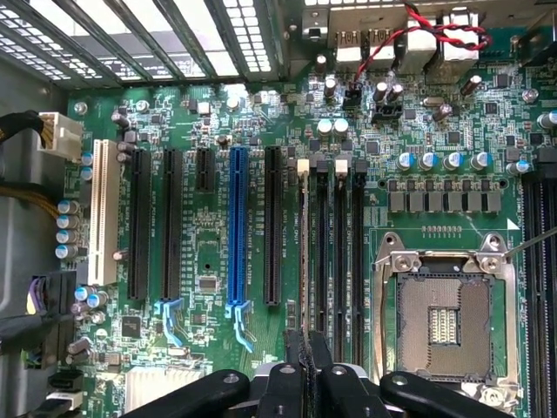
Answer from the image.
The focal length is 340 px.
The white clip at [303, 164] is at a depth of 186 mm.
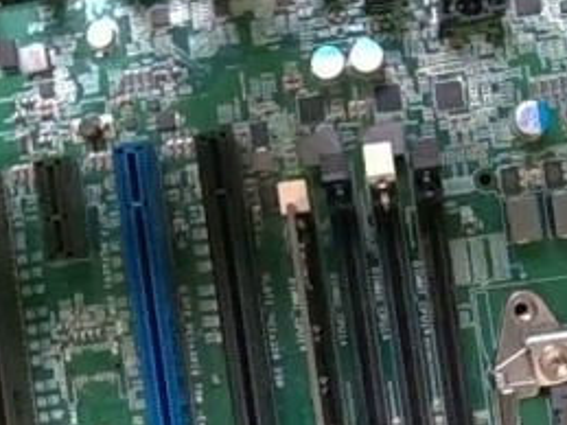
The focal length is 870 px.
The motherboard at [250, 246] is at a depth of 213 mm.
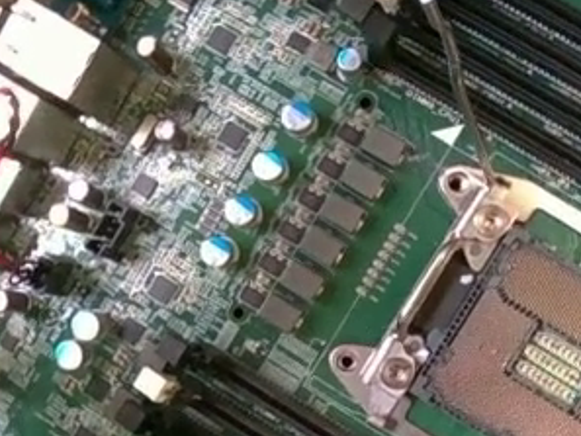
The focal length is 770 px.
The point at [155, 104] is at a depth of 221 mm.
